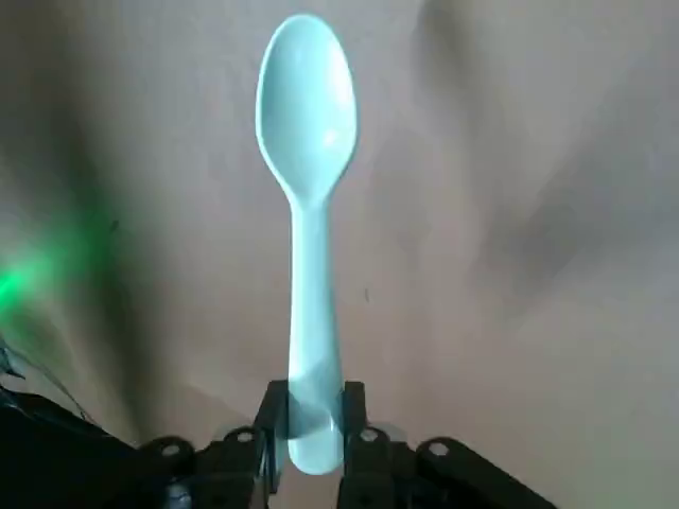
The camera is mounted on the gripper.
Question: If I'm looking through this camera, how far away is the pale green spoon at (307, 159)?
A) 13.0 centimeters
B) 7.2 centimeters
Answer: A

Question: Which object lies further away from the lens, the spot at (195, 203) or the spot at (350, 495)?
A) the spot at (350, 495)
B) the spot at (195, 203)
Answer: B

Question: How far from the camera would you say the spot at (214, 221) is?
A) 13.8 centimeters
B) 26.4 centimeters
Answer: B

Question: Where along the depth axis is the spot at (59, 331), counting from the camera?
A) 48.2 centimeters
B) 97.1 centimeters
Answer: A

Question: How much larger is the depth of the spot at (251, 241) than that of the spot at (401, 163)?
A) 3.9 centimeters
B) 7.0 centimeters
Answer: B

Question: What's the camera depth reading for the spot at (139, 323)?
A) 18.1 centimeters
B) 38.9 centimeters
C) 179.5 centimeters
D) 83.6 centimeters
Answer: B

